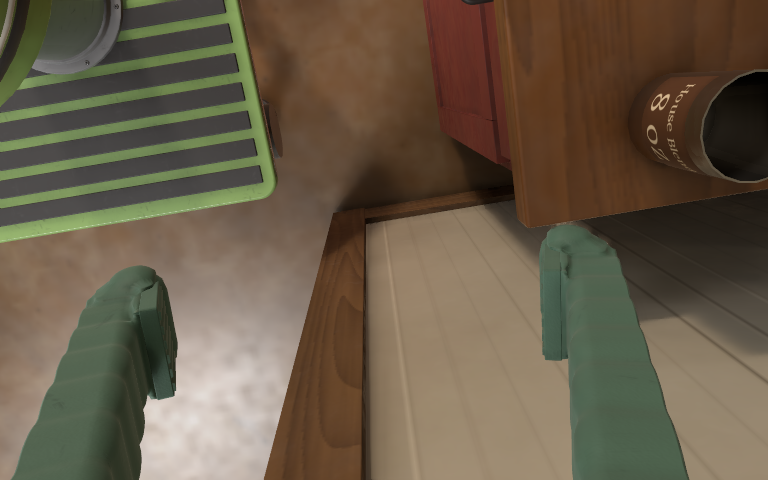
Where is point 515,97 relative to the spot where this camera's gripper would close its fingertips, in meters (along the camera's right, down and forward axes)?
(0.128, -0.148, 0.293)

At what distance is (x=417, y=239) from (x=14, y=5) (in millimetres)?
797

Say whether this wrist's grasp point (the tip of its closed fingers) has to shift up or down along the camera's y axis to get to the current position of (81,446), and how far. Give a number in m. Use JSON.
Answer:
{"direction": "down", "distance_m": 0.020}

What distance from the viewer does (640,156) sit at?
54.1 centimetres

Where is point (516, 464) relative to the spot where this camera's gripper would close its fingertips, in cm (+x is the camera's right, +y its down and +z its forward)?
(11.5, 15.6, 23.2)

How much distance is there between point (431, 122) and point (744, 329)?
3.031 feet

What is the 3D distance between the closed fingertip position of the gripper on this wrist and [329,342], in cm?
48.8

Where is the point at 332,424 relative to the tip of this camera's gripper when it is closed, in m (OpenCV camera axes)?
(-0.036, 0.145, 0.298)

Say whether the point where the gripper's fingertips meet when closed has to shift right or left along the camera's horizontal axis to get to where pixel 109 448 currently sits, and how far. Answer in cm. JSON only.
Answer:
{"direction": "left", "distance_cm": 4.6}

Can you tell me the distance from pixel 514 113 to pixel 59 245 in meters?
1.318

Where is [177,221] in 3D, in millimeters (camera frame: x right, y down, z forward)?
(-510, -46, 1457)

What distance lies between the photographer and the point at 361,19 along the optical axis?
1.351m

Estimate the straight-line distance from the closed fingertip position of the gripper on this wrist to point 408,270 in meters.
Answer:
0.751

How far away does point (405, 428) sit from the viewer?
53.8cm

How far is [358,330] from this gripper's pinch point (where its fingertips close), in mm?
503

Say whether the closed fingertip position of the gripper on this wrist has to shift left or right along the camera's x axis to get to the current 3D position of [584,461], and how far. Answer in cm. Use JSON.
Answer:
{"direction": "right", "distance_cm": 4.6}

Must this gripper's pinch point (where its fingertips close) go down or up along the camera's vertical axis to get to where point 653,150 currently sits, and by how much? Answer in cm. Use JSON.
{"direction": "up", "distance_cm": 9.7}

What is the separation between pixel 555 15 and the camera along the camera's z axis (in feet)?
1.667

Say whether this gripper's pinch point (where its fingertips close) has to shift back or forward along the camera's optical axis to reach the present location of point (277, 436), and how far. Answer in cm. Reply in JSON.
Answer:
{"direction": "forward", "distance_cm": 29.4}

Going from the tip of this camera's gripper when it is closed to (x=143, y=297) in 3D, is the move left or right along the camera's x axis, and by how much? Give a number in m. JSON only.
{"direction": "left", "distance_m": 0.071}
